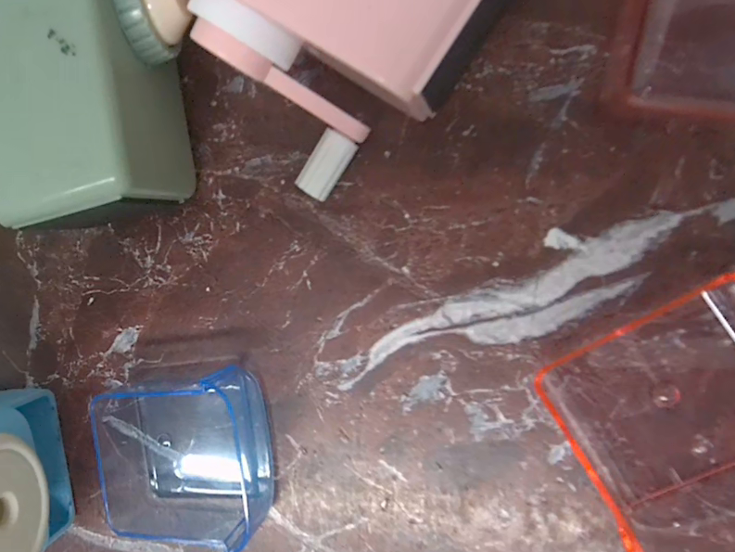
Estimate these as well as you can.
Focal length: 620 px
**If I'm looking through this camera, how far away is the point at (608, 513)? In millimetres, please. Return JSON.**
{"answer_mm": 215}

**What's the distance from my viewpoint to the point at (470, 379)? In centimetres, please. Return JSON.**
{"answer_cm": 21.7}

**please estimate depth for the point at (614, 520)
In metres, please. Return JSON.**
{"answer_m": 0.215}

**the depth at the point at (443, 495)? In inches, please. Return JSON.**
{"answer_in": 8.7}

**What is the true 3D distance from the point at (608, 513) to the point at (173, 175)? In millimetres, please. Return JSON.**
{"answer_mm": 163}

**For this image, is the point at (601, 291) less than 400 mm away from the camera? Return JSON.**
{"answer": true}

